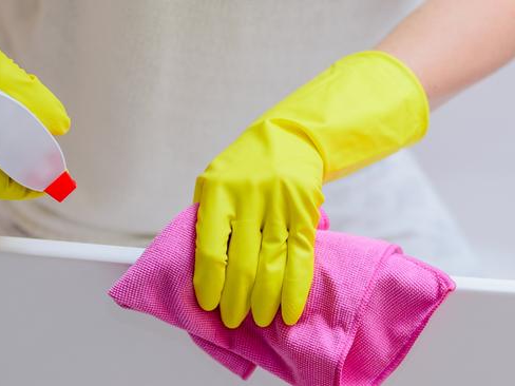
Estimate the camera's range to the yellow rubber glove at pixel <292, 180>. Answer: 37.9in
